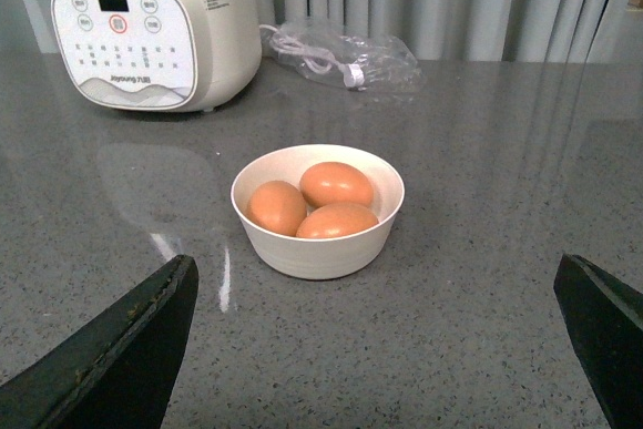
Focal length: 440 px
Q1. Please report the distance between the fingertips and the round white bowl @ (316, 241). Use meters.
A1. 0.159 m, roughly.

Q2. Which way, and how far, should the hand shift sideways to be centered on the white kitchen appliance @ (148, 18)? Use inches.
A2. For the white kitchen appliance @ (148, 18): 7.5 in to the left.

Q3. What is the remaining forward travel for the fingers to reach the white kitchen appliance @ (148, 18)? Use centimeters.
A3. Around 37.0 cm forward.

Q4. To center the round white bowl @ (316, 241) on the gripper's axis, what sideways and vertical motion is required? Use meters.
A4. The in-plane displacement from the gripper axis to the round white bowl @ (316, 241) amounts to 0.018 m to the left and 0.096 m down.

